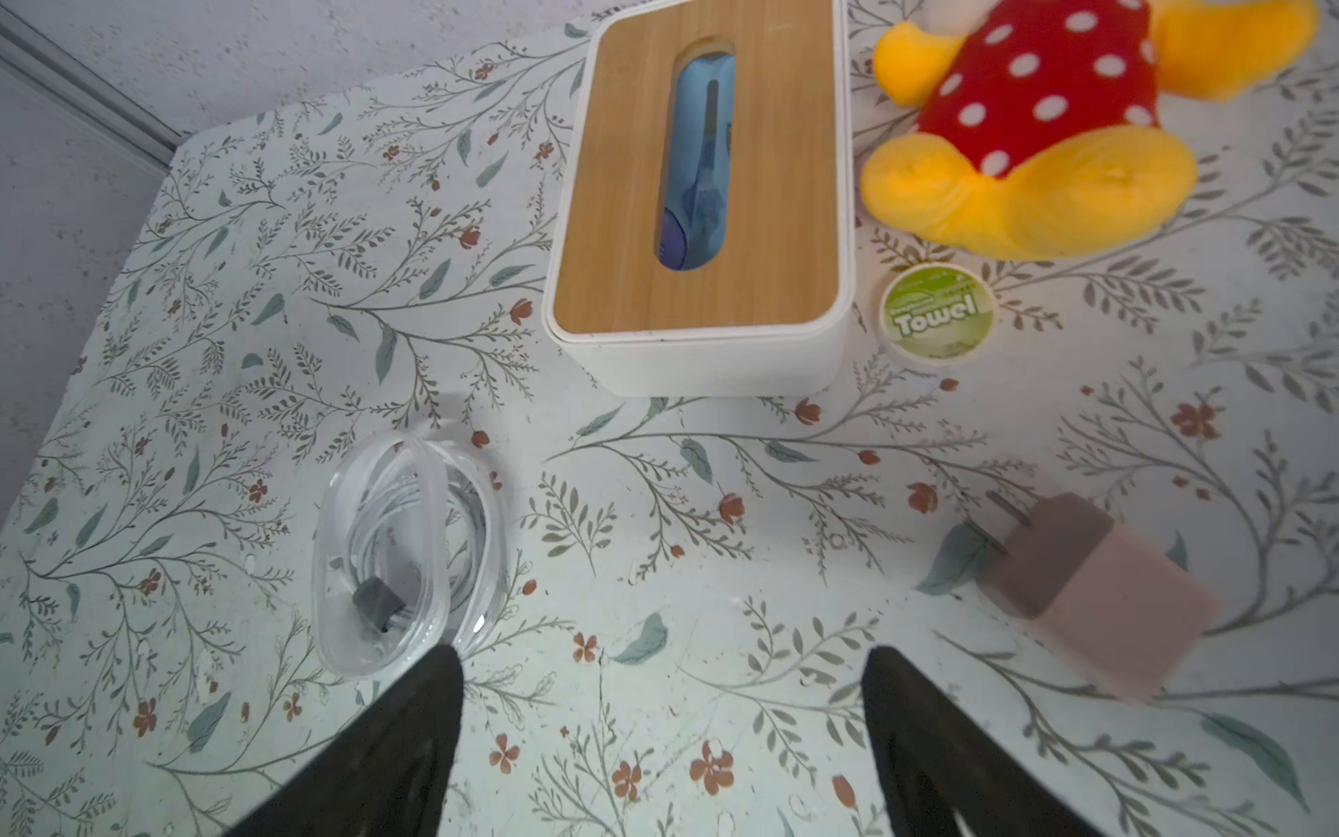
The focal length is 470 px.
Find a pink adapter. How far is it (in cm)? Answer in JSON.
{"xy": [1100, 593], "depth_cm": 14.6}
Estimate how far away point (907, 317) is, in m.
0.203
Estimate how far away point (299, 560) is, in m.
0.274
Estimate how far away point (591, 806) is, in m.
0.192
